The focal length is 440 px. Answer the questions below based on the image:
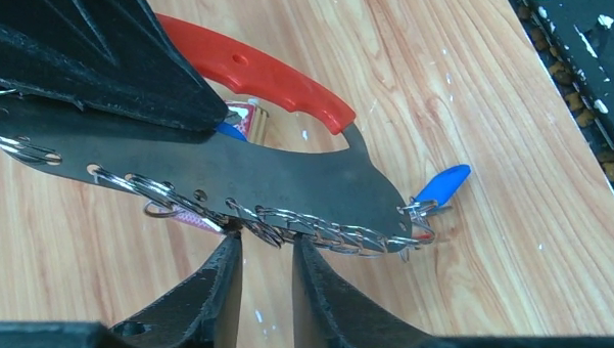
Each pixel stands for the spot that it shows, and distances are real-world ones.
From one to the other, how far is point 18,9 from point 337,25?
220mm

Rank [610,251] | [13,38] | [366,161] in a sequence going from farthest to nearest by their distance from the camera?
[610,251]
[366,161]
[13,38]

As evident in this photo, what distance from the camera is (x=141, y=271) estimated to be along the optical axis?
34.7 centimetres

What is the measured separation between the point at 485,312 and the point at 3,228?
474 mm

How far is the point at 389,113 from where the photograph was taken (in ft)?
0.90

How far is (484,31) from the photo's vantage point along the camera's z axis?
257mm

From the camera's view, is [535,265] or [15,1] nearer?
[15,1]

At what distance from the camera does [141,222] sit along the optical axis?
13.99 inches

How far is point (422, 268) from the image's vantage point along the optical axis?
25.1cm

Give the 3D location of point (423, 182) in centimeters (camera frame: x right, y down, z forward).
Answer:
(6.6, 0.5, 25.9)

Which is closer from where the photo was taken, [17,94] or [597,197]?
[17,94]

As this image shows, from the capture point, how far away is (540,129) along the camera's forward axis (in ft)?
0.78

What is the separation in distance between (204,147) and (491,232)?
169 millimetres

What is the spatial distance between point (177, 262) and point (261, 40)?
179mm

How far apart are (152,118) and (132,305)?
269mm

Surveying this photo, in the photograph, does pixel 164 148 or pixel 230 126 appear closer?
pixel 164 148

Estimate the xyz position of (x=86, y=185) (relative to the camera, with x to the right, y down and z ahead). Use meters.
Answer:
(-0.206, 0.011, 0.395)

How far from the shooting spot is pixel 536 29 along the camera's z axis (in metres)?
0.25

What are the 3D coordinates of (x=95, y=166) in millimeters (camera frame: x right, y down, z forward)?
(-57, -2, 114)

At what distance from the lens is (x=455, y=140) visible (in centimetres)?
25.5

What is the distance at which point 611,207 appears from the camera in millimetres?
218

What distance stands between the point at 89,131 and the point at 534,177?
0.694 ft

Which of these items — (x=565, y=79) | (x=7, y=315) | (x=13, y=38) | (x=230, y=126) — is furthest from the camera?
(x=7, y=315)
